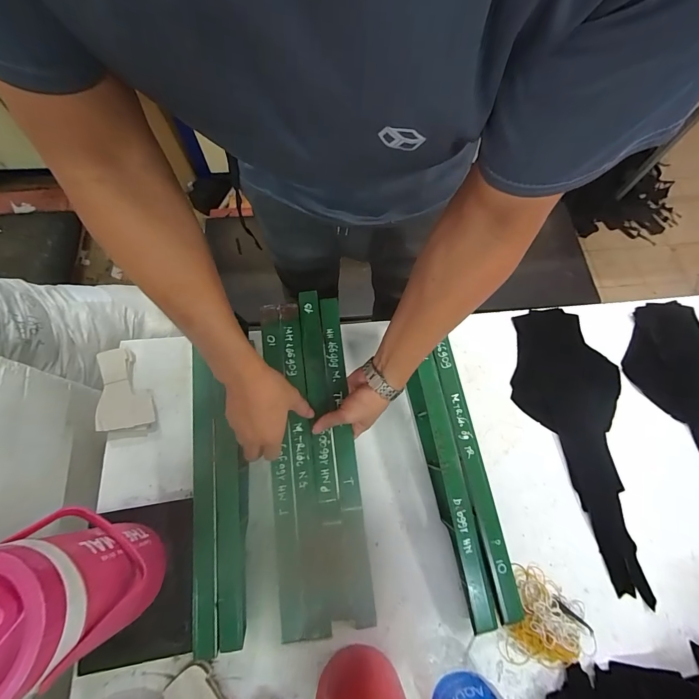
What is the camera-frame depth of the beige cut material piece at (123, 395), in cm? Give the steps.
Edges: (121, 348), (121, 431)
Actual size across the line of sight: about 14.7 cm
Size in pixels = 431 - 348 = 83 px
Focal length: about 350 px
Depth = focal length * actual size / size in pixels = 350 * 14.7 / 83 = 62.0 cm
